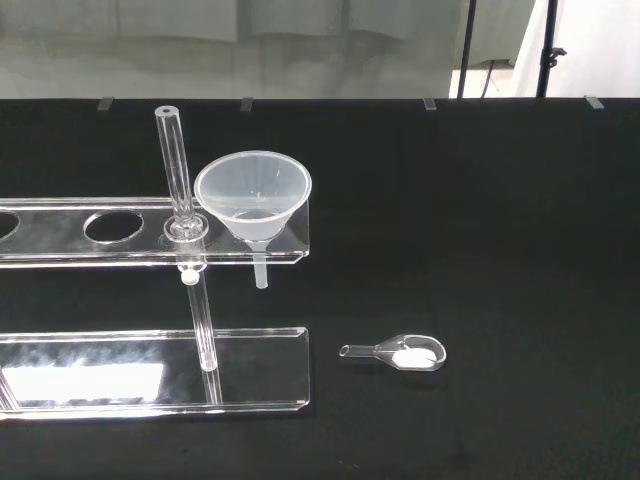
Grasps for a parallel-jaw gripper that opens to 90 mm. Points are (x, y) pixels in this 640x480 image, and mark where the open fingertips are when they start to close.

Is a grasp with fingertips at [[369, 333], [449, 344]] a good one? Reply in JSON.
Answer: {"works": false, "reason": "slips"}

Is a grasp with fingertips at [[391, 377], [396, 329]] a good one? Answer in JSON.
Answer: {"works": true}

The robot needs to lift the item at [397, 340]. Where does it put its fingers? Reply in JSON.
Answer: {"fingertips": [[365, 347], [453, 357]]}

